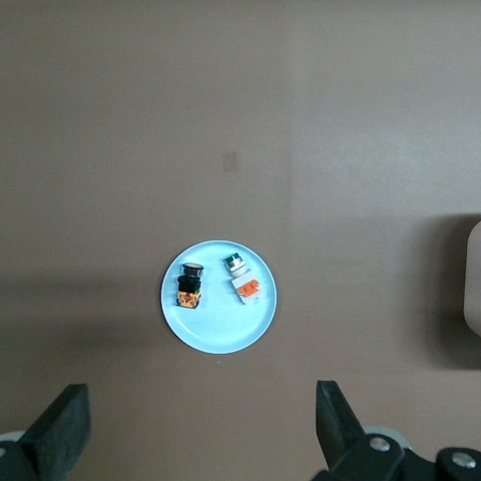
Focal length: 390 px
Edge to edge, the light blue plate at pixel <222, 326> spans 185 millimeters.
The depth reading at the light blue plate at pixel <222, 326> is 638 millimeters.
